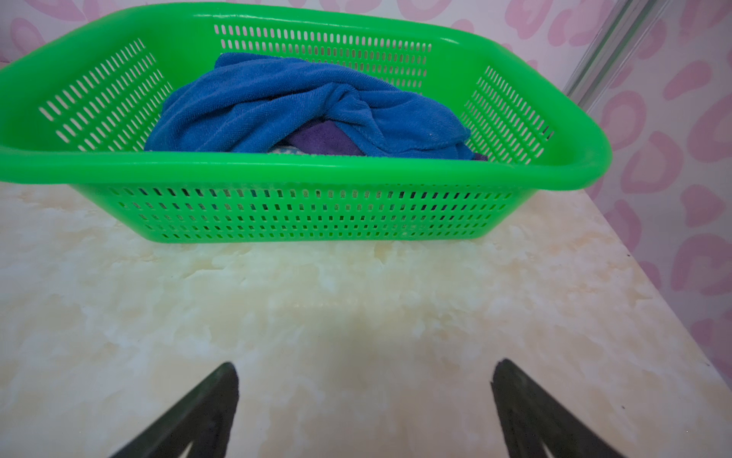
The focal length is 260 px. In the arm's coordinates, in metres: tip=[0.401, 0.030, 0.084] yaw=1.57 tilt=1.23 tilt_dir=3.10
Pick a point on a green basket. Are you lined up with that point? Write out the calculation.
Green basket: at (85, 92)
Spot straight below the gripper: (349, 416)
Error right in the image ≈ -0.197 m
Error up in the image ≈ 0.165 m
Image right, in the arm's axes = (cos(yaw), sin(yaw)) = (cos(1.57), sin(1.57)) = (0.001, 1.000)
Image up, in the arm's axes = (-sin(yaw), cos(yaw)) = (-1.000, 0.001)
Move = error right × image right + error up × image up = -0.197 × (0.001, 1.000) + 0.165 × (-1.000, 0.001) = (-0.165, -0.197) m
Target = tip + move = (0.401, 0.030) + (-0.165, -0.197) = (0.236, -0.167) m
Distance to move = √((-0.165)² + (-0.197)²) = 0.257 m
Lined up (within 0.02 m)? 0.257 ≥ 0.02, so no
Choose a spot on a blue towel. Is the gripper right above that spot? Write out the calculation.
Blue towel: at (250, 102)
Spot straight below the gripper: (349, 416)
Error right in the image ≈ -0.084 m
Error up in the image ≈ 0.170 m
Image right, in the arm's axes = (cos(yaw), sin(yaw)) = (cos(1.57), sin(1.57)) = (0.001, 1.000)
Image up, in the arm's axes = (-sin(yaw), cos(yaw)) = (-1.000, 0.001)
Move = error right × image right + error up × image up = -0.084 × (0.001, 1.000) + 0.170 × (-1.000, 0.001) = (-0.170, -0.084) m
Target = tip + move = (0.401, 0.030) + (-0.170, -0.084) = (0.231, -0.054) m
Distance to move = √((-0.170)² + (-0.084)²) = 0.190 m
Lined up (within 0.02 m)? 0.190 ≥ 0.02, so no
